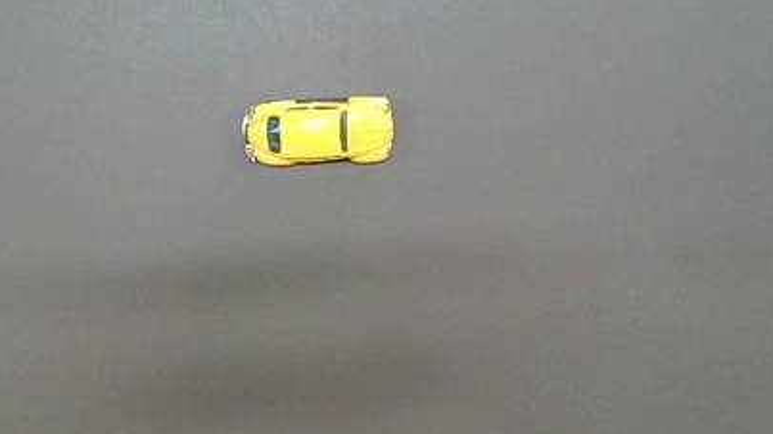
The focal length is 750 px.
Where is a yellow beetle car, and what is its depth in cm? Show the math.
Pixel: (321, 129)
Edge pixels: (242, 132), (394, 128)
Span in the image = sqrt((394 - 242)^2 + (132 - 128)^2) = 152 px
Physical span: about 10.9 cm
Depth = focal length * physical span / span in the image = 750 * 10.9 / 152 = 53.8 cm
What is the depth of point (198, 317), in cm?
59.2
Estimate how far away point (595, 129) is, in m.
0.56
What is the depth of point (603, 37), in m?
0.54
